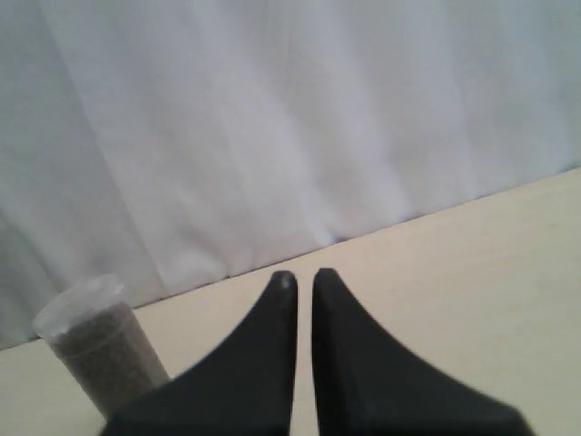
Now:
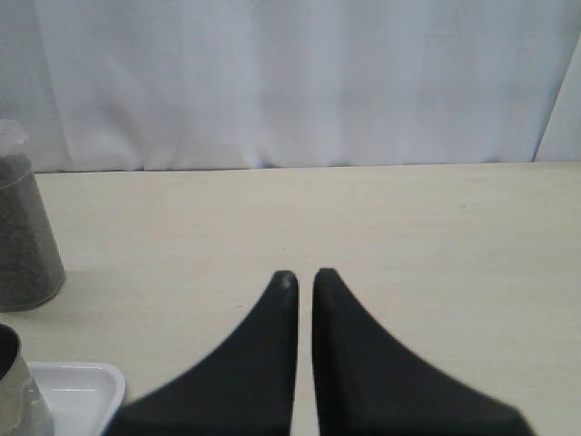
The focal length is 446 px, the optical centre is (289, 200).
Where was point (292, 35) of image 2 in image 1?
[325, 117]
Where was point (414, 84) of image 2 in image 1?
[456, 120]
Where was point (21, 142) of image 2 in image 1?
[119, 291]
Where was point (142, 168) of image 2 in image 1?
[228, 276]
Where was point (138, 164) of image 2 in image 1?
[224, 273]
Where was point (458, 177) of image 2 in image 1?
[538, 194]
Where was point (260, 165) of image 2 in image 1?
[333, 241]
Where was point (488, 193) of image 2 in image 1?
[576, 202]
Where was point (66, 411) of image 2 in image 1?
out of view
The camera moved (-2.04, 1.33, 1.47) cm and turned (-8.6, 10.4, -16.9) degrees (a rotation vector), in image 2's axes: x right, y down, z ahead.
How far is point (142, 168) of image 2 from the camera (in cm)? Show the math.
Match in image 1: (228, 276)
Lens distortion: small
Without the rotation = (228, 276) rotated by (8.6, -10.4, 16.9) degrees = (134, 177)
Parallax in y = 177 - 168 = 9 px, too small to triangulate
Depth ≈ 74.0 cm
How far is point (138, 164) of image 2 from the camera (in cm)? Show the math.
Match in image 1: (224, 273)
Lens distortion: small
Without the rotation = (224, 273) rotated by (8.6, -10.4, 16.9) degrees = (131, 173)
Parallax in y = 173 - 164 = 9 px, too small to triangulate
Depth ≈ 73.6 cm
